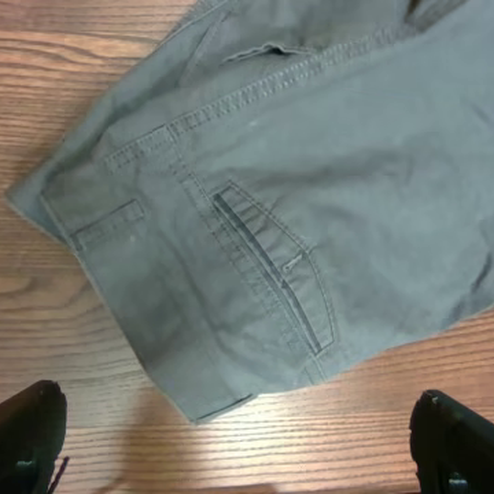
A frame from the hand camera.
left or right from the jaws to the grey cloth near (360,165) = right
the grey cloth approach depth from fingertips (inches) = 9.6
